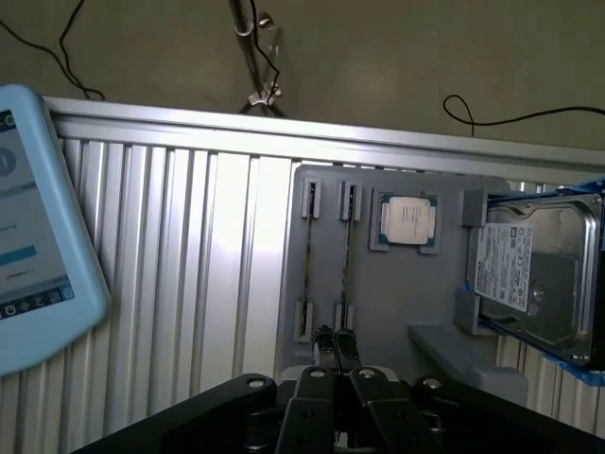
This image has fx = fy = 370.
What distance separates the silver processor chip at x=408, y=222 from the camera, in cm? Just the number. 33.3
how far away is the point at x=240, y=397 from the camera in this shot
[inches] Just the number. 3.7
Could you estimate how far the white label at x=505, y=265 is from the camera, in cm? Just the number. 28.2
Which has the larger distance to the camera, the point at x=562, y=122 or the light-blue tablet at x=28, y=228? point at x=562, y=122
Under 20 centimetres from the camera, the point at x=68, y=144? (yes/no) no
